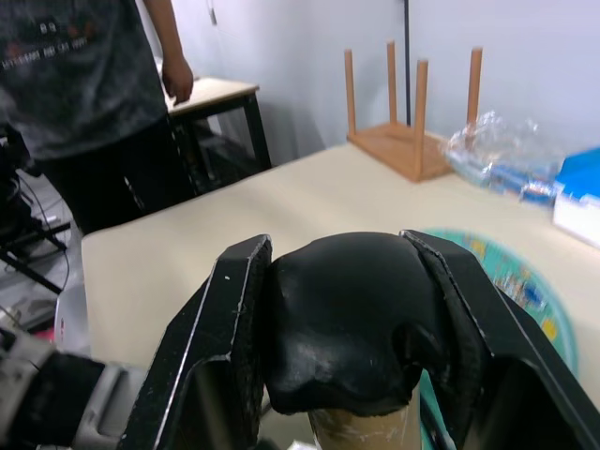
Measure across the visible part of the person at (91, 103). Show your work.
Physical span ≈ 34.1 cm
Endpoints: (12, 127), (159, 84)
Span in the image = sqrt((159 - 12)^2 + (127 - 84)^2) = 153 px
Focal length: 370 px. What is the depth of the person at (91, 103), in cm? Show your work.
Depth = focal length * physical span / span in the image = 370 * 34.1 / 153 = 82.5 cm
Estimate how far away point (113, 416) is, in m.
0.250
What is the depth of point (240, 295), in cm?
6.8
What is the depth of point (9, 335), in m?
0.246
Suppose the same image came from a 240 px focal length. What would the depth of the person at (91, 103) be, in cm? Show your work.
Depth = focal length * physical span / span in the image = 240 * 34.1 / 153 = 53.5 cm
